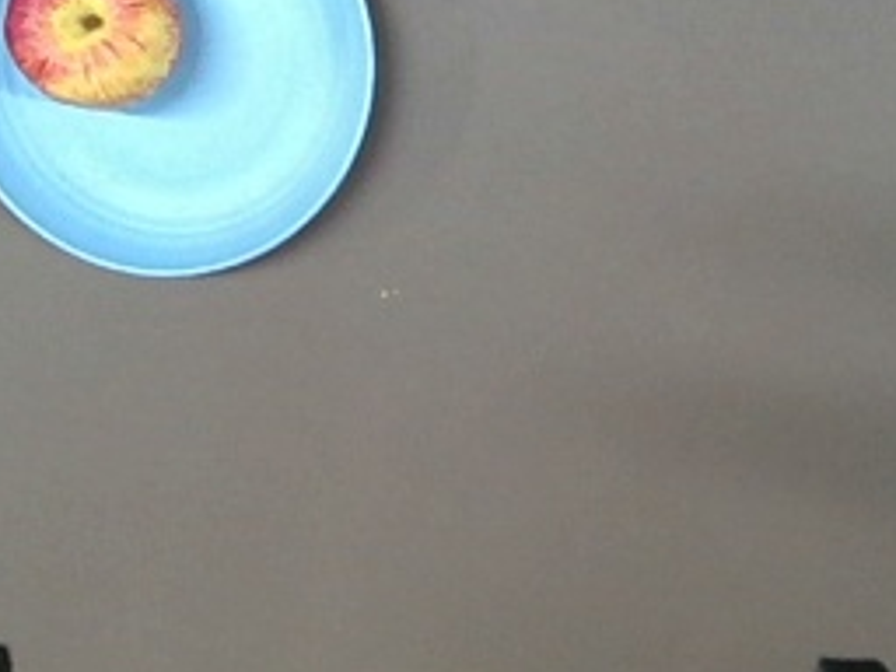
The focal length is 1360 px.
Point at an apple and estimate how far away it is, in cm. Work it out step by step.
Pixel: (96, 33)
Endpoints: (5, 26), (180, 26)
Size in pixels = 180 - 5 = 175 px
True size: about 7.3 cm
Distance = focal length * true size / size in pixels = 1360 * 7.3 / 175 = 56.7 cm
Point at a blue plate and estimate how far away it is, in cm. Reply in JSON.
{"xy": [183, 183], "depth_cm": 64.1}
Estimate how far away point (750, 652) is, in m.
0.677
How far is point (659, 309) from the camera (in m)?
0.649
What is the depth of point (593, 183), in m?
0.639
